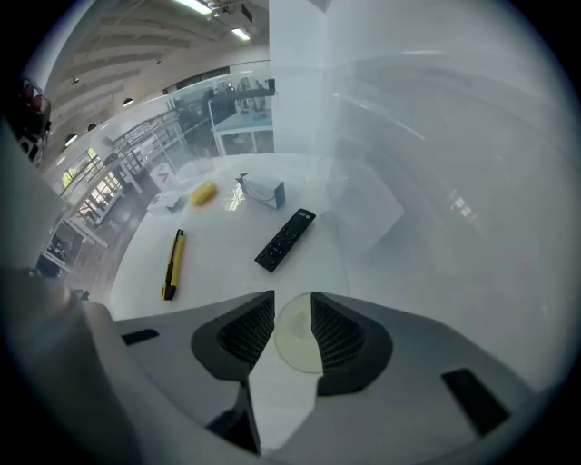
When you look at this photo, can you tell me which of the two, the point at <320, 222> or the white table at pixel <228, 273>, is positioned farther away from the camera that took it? the point at <320, 222>
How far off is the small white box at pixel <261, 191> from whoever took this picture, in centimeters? approx. 29.6 cm
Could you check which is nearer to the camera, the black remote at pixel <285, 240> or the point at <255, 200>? the black remote at pixel <285, 240>
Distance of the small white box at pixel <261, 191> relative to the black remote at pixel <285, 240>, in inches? approx. 4.9 in
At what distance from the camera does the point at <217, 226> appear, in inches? approx. 11.4 in
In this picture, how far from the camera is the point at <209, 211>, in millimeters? approx. 317 mm
